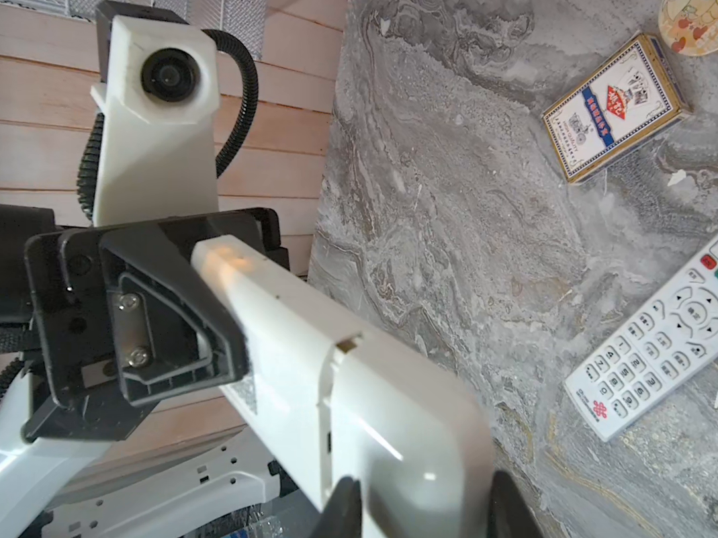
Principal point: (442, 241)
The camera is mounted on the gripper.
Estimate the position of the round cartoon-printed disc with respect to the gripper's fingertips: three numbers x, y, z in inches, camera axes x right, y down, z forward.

(7.2, -7.4, 7.2)

